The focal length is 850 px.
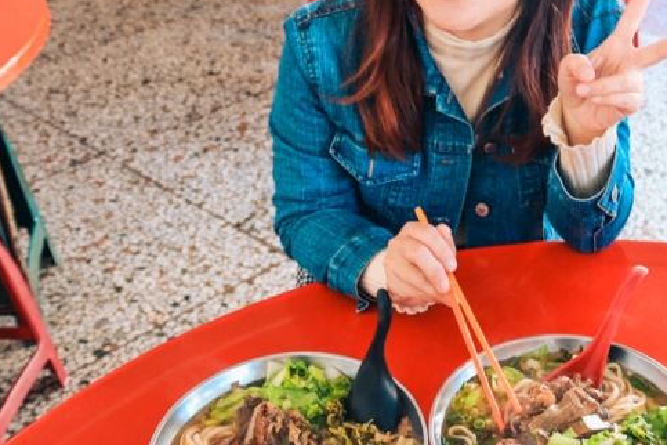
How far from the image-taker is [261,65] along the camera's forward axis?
13.4 feet

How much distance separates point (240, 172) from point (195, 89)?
849 millimetres

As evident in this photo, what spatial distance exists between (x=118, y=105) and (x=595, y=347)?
3237 mm

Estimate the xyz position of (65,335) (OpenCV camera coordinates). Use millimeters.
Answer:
(-732, 307, 2490)

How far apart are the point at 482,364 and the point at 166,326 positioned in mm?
1658

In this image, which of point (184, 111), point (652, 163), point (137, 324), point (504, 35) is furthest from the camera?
point (184, 111)

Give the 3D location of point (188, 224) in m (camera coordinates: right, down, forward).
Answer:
(-0.48, 0.00, 2.93)

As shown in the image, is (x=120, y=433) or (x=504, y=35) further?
(x=504, y=35)

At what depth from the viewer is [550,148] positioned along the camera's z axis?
1.31 m

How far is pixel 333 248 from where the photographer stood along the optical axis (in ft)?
3.88

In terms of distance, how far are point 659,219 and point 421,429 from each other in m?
2.11

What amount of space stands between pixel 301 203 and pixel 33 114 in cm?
282

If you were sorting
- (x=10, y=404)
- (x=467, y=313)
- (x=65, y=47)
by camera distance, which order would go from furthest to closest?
(x=65, y=47), (x=10, y=404), (x=467, y=313)

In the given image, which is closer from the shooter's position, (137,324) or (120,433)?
(120,433)

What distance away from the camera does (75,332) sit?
2495mm

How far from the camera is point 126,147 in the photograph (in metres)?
3.48

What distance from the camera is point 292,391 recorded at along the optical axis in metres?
0.92

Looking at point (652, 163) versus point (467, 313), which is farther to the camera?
point (652, 163)

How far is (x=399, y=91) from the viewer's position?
1277 millimetres

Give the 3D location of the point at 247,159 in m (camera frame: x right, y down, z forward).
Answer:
(-0.32, -0.24, 3.30)

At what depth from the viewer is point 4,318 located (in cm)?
259

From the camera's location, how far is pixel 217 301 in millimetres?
2535

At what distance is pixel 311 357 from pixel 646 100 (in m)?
2.84
